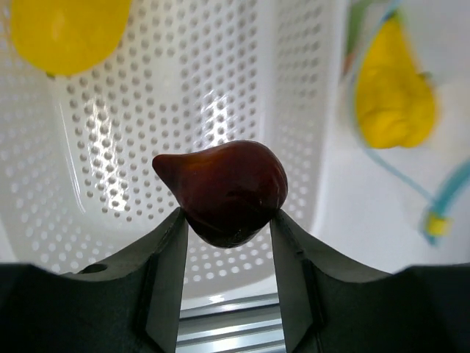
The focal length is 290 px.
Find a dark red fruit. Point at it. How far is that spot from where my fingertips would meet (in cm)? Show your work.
Where the fingertips would meet: pixel (232, 216), depth ≈ 14.9 cm
Dark red fruit: pixel (229, 187), depth ≈ 11.8 cm
Forward = object depth - fingertip depth = 11.8 - 14.9 = -3.1 cm
Right of the fingertips ≈ -0.1 cm
Down from the fingertips ≈ -1.6 cm
Total distance = sqrt(forward^2 + right^2 + down^2) = sqrt((-3.1)^2 + (-0.1)^2 + (-1.6)^2) = 3.5 cm
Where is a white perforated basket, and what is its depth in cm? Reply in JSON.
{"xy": [203, 73], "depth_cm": 25.9}
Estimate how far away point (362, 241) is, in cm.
37.4
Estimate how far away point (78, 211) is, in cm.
26.9
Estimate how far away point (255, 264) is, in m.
0.260
